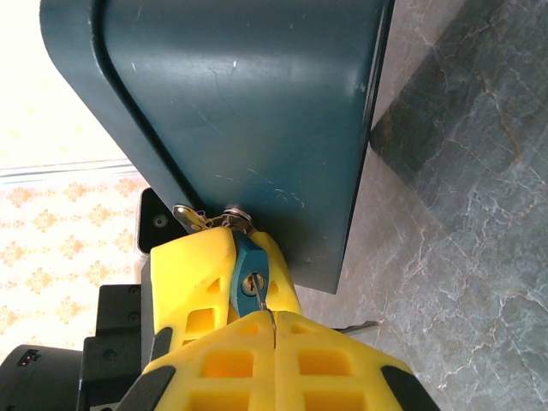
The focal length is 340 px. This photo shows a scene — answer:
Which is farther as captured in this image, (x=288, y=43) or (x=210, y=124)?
(x=210, y=124)

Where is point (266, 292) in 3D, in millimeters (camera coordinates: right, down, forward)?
(-4, 32, 118)

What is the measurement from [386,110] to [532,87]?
0.344ft

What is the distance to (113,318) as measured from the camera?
0.155 meters

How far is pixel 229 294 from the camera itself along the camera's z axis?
115 millimetres

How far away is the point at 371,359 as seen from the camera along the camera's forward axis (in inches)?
2.61

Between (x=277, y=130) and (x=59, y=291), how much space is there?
32.97 inches

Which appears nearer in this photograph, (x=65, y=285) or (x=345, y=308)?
(x=345, y=308)

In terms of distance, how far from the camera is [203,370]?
6.7 centimetres

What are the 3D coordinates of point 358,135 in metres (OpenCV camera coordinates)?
(0.018, -0.015, 0.076)

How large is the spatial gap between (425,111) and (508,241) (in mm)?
80

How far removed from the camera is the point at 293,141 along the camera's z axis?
3.24 inches

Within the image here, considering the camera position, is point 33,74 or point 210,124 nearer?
point 210,124

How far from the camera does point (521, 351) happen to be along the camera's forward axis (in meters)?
0.137

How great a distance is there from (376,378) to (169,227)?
16.1 centimetres

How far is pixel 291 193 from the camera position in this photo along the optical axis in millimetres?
104

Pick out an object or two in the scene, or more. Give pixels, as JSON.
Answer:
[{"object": "key", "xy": [264, 304]}]

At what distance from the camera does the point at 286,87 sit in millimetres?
68
